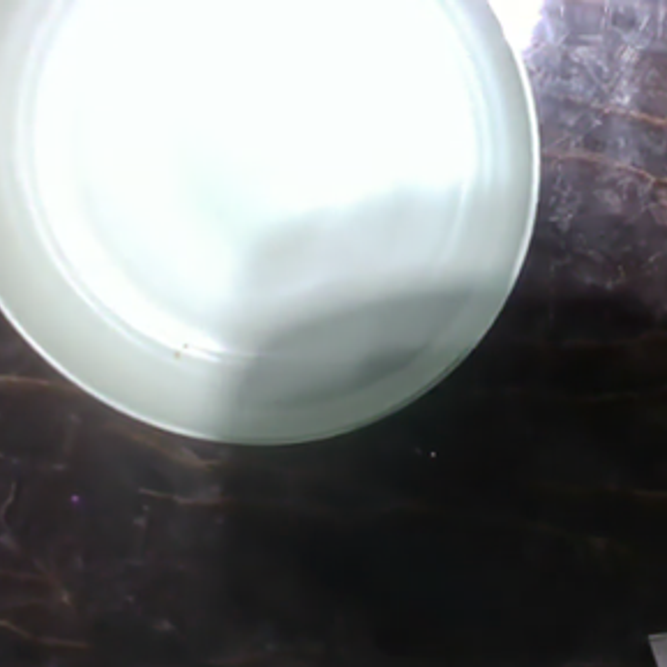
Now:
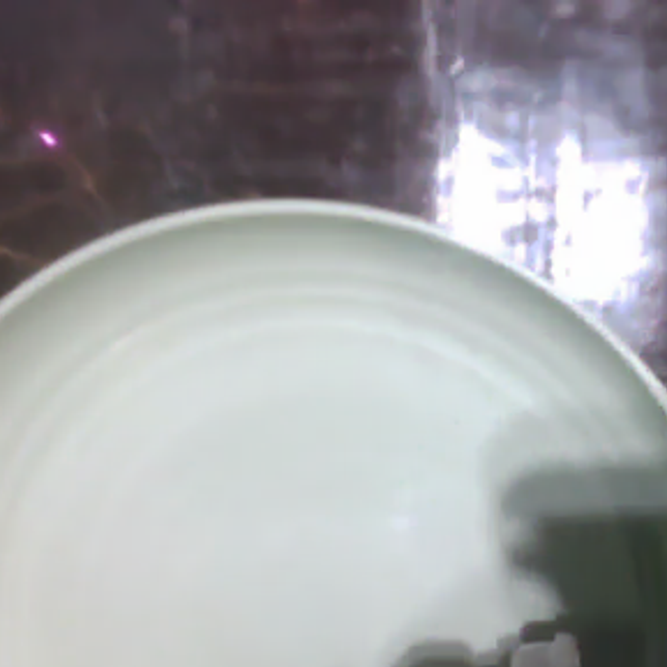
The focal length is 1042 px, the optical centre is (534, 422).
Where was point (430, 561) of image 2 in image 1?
[367, 146]
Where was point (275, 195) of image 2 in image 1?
out of view
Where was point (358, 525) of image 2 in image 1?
[321, 106]
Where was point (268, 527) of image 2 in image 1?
[254, 91]
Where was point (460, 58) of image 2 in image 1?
out of view
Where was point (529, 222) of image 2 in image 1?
out of view
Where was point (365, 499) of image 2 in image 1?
[329, 88]
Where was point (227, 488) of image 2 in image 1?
[229, 53]
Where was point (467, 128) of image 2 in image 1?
out of view
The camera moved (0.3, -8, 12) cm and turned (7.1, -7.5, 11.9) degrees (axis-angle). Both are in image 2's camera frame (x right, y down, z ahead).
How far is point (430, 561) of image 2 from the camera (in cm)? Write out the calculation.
In image 1: (367, 146)
Lens distortion: small
Corrected for the turn = (367, 146) rotated by (-7.1, 7.5, -11.9) degrees = (468, 307)
Disparity in y = 307 − 561 = -254 px
Pixels from centre = 307 − 422 = -115 px
Depth = (focal length × move down − pixels from centre × move ahead) ÷ disparity = (1042 × (-8) − (-115) × 12) ÷ (-254) = (-8336 − (-1380)) ÷ (-254) = -6956 ÷ (-254) = 27.4 cm
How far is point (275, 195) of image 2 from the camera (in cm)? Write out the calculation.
In image 1: out of view, so can't triangulate
Estimated depth ≈ 26.6 cm
